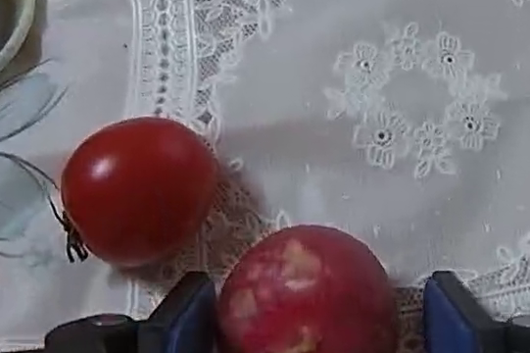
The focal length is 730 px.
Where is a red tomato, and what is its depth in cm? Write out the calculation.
Position in the image: (137, 191)
Edge pixels: (62, 208), (222, 175)
Apparent size = √((222 − 62)² + (208 − 175)²) = 163 px
True size ≈ 3.8 cm
Distance from the camera = focal length × true size / apparent size = 730 × 3.8 / 163 = 17.0 cm
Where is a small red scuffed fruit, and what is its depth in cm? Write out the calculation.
Position in the image: (309, 317)
Edge pixels: (220, 329), (398, 307)
Apparent size = √((398 − 220)² + (329 − 307)²) = 179 px
True size ≈ 3.5 cm
Distance from the camera = focal length × true size / apparent size = 730 × 3.5 / 179 = 14.3 cm
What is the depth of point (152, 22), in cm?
20.8
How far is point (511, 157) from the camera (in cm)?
18.0
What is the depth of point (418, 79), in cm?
19.2
